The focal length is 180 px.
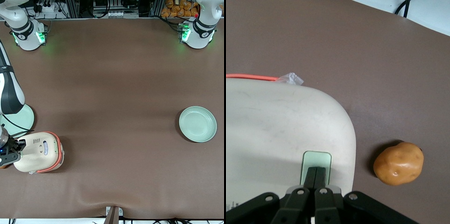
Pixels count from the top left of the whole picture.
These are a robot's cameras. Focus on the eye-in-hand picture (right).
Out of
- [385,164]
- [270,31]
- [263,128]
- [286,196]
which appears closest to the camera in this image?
[286,196]

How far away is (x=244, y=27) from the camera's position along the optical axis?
329 mm

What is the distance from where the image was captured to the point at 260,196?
0.102m

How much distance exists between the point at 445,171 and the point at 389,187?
11.8cm

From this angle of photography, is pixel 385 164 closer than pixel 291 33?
Yes

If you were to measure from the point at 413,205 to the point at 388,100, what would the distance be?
215 millimetres

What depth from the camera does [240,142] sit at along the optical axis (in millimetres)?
152

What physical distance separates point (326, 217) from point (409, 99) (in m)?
0.326

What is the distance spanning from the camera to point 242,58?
32.9 centimetres

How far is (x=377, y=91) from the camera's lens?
355 mm

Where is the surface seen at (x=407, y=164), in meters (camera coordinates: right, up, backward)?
(0.116, -0.088, -0.305)

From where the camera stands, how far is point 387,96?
1.172 feet

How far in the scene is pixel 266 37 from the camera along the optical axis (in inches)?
13.11

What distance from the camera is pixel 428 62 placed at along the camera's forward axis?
364 mm

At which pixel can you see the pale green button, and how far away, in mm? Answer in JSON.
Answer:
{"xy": [317, 159], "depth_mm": 158}

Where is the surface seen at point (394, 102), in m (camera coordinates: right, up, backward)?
(0.110, 0.020, -0.358)

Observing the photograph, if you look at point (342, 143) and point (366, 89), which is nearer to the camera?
point (342, 143)

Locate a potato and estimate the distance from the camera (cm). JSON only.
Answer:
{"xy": [399, 163], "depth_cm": 30.4}

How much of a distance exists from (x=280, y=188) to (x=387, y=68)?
292 millimetres
